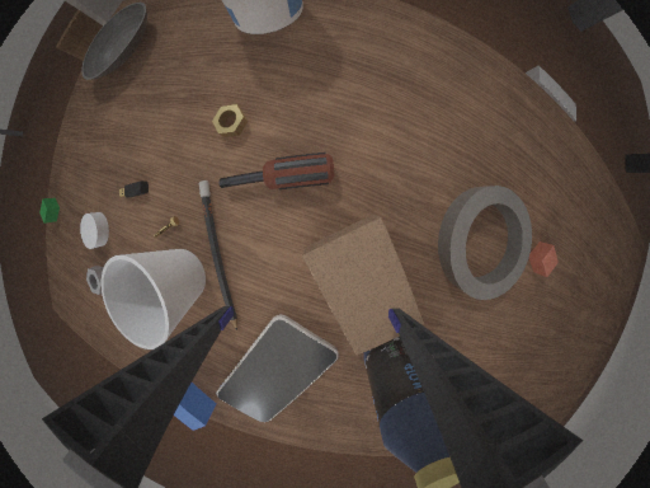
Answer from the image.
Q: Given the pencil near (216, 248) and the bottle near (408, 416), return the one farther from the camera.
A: the pencil
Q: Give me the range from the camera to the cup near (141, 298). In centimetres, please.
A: I'd estimate 16.7 cm.
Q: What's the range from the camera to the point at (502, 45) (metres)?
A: I'd say 0.724 m.
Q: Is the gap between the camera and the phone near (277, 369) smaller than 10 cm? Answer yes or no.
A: no
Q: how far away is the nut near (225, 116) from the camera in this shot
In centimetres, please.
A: 17.6 cm, roughly.
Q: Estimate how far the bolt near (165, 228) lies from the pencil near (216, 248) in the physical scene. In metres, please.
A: About 0.061 m, straight-line.
